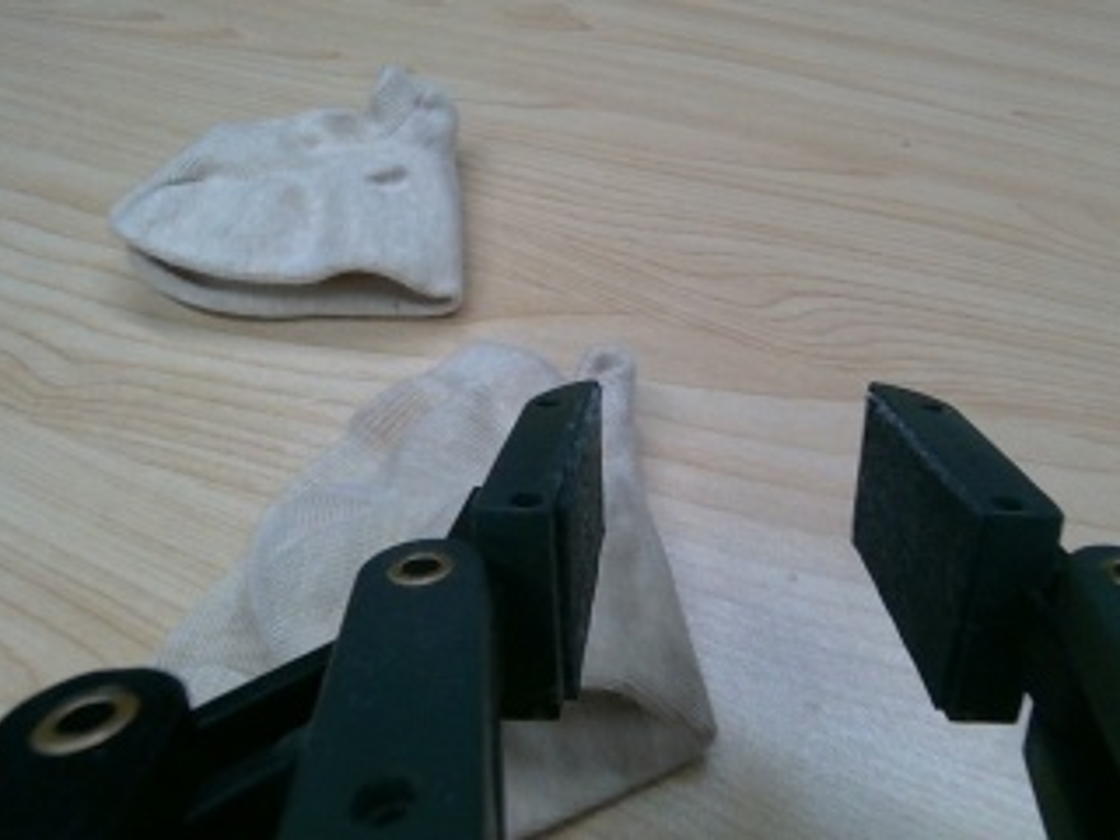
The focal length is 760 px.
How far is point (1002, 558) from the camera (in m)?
0.073
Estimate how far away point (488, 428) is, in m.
0.167
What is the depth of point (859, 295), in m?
0.216
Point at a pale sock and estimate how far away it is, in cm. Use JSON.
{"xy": [292, 222], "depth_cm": 19.3}
